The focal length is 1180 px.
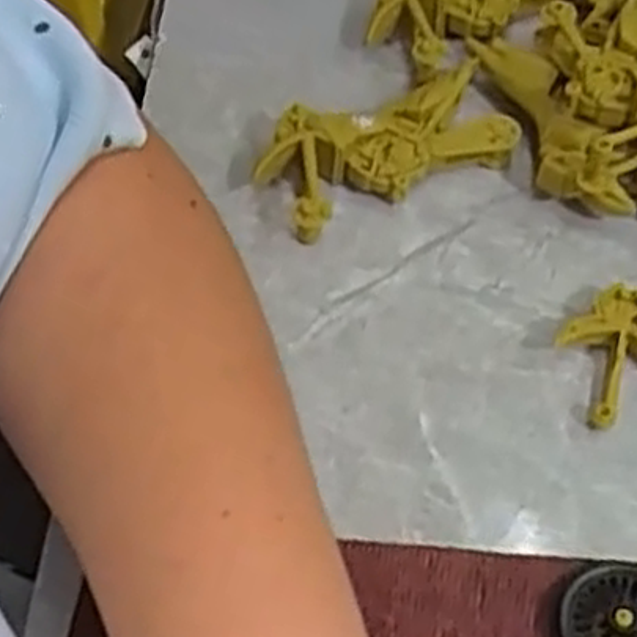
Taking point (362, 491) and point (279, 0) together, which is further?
point (279, 0)

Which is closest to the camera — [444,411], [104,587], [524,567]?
[104,587]

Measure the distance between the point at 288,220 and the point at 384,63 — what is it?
10.4cm

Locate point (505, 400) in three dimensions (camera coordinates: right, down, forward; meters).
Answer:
(0.065, 0.028, 0.407)

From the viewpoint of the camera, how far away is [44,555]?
1.234ft

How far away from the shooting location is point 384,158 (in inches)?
18.02

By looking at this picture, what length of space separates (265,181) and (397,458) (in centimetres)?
13.8

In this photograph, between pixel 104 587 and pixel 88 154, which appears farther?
pixel 88 154

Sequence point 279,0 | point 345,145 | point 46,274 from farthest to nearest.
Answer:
point 279,0 > point 345,145 > point 46,274

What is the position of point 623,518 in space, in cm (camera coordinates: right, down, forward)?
(9.7, 6.4, 37.4)

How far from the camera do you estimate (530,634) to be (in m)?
0.348

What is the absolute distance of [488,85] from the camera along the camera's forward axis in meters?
0.498

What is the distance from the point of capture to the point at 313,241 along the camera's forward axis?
450mm

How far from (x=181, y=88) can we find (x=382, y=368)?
0.613ft

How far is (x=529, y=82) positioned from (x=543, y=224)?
6.7 centimetres

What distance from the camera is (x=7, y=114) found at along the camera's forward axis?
12.11 inches

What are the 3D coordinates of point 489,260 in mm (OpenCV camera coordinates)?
(65, -22, 445)

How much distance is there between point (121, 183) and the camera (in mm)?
331

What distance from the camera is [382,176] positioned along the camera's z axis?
45.7 cm

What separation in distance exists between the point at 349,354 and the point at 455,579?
0.319 ft

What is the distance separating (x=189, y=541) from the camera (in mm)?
271

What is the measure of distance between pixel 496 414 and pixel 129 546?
0.529 feet

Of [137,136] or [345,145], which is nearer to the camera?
[137,136]
